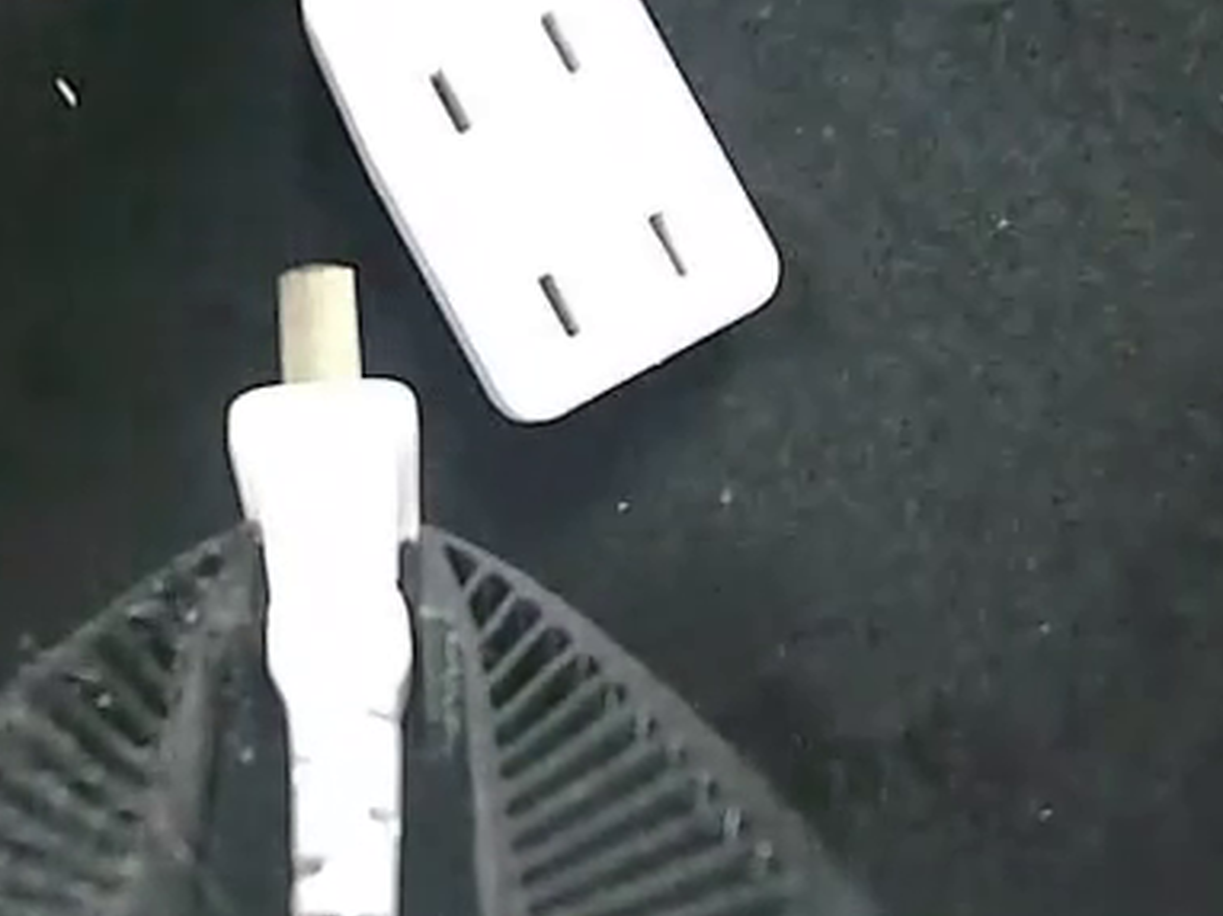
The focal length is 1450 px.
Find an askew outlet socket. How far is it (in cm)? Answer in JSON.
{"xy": [533, 177], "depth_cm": 13.4}
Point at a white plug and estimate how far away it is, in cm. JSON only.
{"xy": [328, 562], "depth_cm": 12.2}
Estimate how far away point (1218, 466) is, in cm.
15.8
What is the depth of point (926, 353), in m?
0.156
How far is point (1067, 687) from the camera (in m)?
0.157
